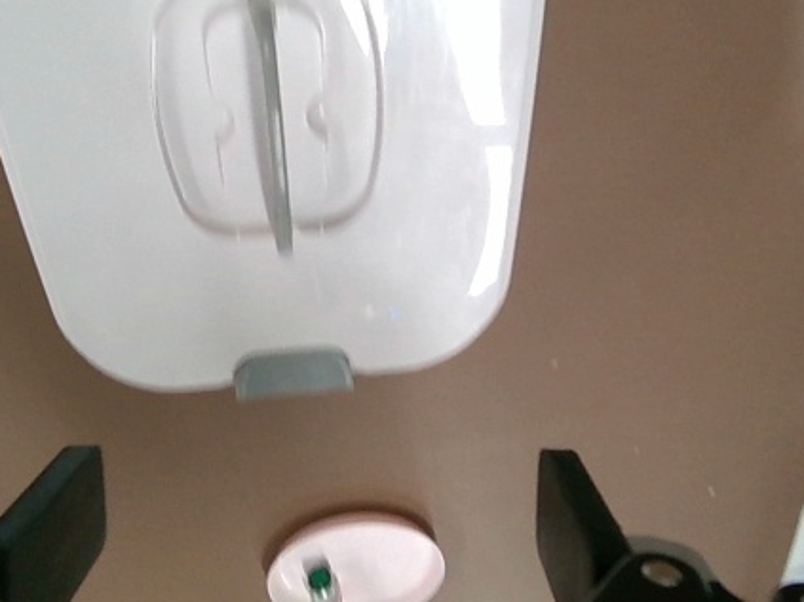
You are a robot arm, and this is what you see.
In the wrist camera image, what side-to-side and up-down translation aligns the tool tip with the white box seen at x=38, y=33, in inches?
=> 4.7 inches left, 4.8 inches up
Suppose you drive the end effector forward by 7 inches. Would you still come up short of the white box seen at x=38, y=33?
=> no
